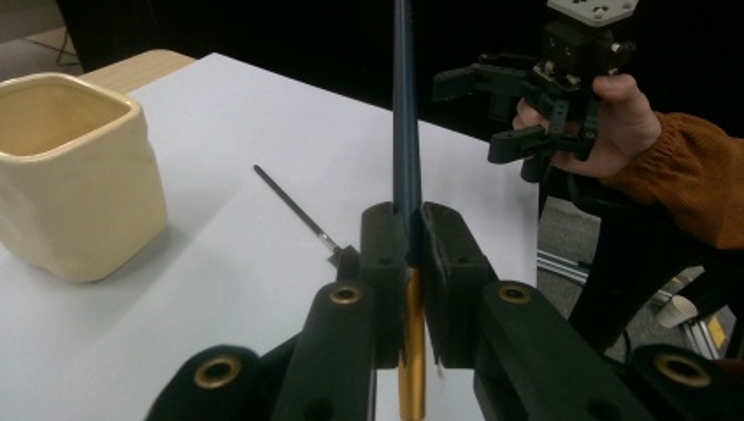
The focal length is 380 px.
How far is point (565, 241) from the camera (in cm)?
140.7
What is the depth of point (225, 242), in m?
0.313
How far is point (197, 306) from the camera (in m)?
0.268
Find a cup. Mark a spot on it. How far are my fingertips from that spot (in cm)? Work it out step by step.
Where the fingertips would meet: at (407, 232), depth ≈ 11.2 cm
Cup: at (83, 213), depth ≈ 22.5 cm
Ahead = object depth − fingertip depth = 22.5 − 11.2 = 11.3 cm
Right of the fingertips ≈ -18.2 cm
Down from the fingertips ≈ -0.5 cm
Total distance = √(ahead² + right² + down²) = √(11.3² + (-18.2)² + (-0.5)²) = 21.4 cm
